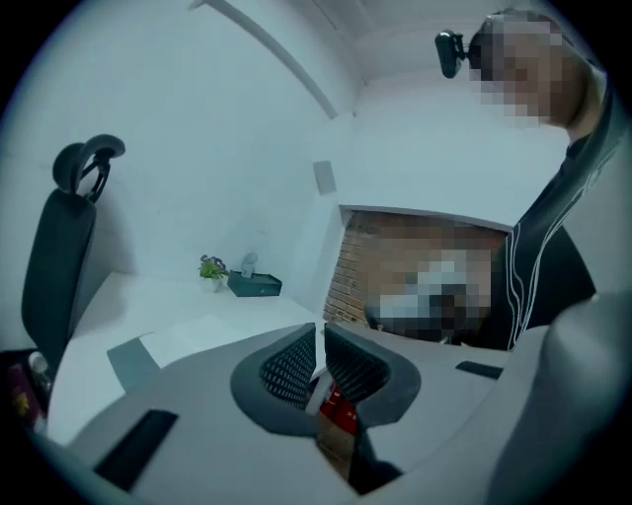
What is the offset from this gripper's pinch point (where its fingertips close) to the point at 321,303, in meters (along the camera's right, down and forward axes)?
(0.028, 0.327, 0.947)

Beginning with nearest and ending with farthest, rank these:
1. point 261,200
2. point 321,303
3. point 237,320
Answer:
1. point 237,320
2. point 261,200
3. point 321,303

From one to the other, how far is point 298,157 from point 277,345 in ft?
3.251

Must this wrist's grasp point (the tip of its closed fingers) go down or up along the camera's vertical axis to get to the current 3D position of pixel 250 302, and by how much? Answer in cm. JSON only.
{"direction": "down", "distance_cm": 16.2}

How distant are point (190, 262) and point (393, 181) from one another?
44.41 inches

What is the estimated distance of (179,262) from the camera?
0.481 metres

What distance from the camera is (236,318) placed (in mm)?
430

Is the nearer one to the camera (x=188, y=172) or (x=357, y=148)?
(x=188, y=172)

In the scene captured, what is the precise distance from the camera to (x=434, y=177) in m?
0.648

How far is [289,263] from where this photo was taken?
956mm

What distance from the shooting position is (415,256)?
78.1 cm

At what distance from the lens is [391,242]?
882mm

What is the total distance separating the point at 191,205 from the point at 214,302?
0.392m

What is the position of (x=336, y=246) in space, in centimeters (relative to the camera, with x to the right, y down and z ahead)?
(14.2, -3.9, 106.2)

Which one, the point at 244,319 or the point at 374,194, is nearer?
the point at 244,319

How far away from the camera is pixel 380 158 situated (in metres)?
0.855

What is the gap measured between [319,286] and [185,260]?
0.781 meters

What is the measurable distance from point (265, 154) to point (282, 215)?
13.69 inches

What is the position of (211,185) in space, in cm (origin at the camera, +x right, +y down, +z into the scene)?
(-44.1, -27.7, 52.3)

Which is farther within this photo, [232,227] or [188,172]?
[232,227]

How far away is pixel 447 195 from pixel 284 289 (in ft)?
3.614

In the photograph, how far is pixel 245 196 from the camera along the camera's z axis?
653 millimetres

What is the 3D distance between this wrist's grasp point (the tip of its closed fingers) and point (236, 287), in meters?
0.616

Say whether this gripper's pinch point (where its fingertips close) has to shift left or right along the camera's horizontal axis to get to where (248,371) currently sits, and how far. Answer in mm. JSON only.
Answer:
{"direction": "left", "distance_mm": 37}

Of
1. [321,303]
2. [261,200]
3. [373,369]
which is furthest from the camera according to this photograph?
[321,303]

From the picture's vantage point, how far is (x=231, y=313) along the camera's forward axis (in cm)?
44.8

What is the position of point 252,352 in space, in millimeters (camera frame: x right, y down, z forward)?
(-33, 52, 65)
